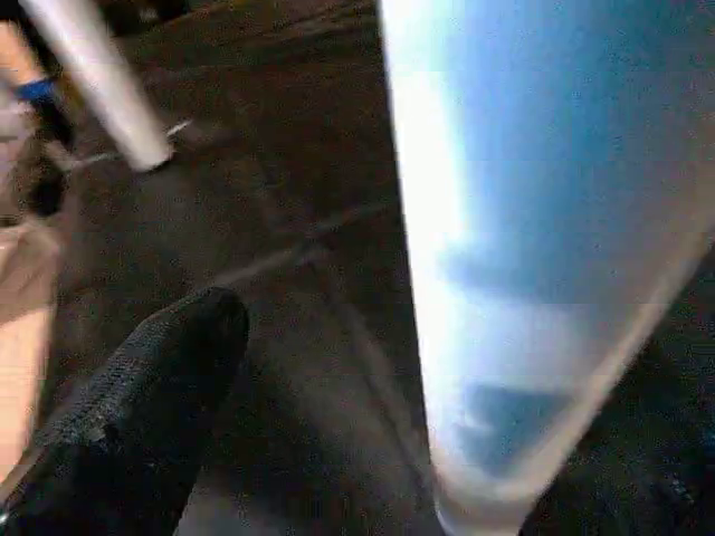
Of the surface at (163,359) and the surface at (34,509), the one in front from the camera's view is the surface at (34,509).
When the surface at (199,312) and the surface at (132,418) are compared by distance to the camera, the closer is the surface at (132,418).
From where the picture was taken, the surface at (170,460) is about 68mm away.
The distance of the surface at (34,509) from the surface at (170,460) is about 21mm.
